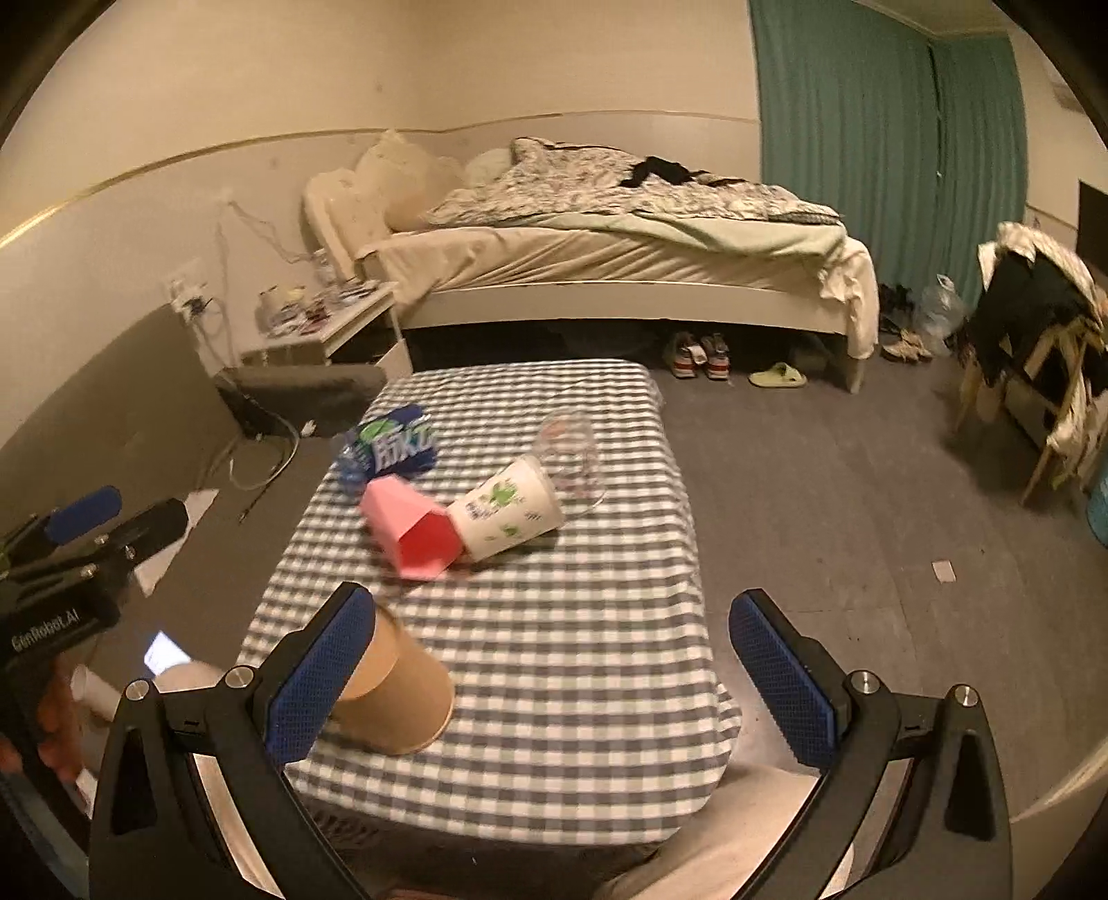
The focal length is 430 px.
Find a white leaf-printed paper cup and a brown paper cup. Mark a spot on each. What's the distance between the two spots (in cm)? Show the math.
White leaf-printed paper cup: at (513, 507), depth ≈ 33.3 cm
Brown paper cup: at (394, 704), depth ≈ 20.7 cm
Gap in the image plane ≈ 12.1 cm
Depth gap = 33.3 − 20.7 = 12.6 cm
Total distance = √(gap in the image plane² + depth gap²) = √(12.1² + 12.6²) = 17.5 cm
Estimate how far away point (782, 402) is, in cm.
138.4
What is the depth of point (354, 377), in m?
0.84
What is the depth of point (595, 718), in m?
0.25
